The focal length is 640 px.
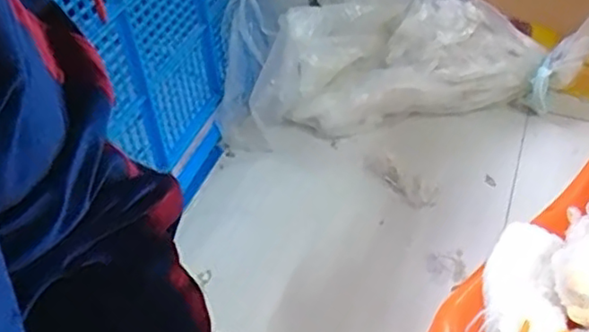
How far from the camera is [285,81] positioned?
3.452 feet

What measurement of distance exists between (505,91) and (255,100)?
447 millimetres

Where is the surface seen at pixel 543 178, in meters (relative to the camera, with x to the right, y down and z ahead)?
(0.426, 0.022, 1.065)

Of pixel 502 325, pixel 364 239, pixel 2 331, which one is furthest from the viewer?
pixel 364 239

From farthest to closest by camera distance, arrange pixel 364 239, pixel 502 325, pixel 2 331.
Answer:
pixel 364 239, pixel 502 325, pixel 2 331

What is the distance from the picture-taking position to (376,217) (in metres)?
1.019

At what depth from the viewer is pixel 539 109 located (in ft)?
3.664

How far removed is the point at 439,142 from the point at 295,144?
0.251 meters

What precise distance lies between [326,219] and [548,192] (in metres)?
0.375

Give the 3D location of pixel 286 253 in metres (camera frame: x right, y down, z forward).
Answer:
(-0.012, 0.142, 1.071)

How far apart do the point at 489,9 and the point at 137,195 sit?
0.798 meters

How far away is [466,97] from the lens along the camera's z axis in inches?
44.72

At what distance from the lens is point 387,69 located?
3.398 feet

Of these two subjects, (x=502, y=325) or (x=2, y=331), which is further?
(x=502, y=325)

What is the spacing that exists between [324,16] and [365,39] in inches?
3.70

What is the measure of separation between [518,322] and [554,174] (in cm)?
65.4

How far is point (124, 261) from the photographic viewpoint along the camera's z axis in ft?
1.153

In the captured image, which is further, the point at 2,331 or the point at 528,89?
the point at 528,89

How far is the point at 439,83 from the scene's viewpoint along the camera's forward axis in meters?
1.049

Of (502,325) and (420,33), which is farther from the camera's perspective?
(420,33)

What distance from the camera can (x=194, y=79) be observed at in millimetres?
997

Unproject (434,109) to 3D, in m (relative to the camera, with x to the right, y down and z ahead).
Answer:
(0.239, -0.096, 1.079)

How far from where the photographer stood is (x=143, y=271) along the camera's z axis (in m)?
0.355
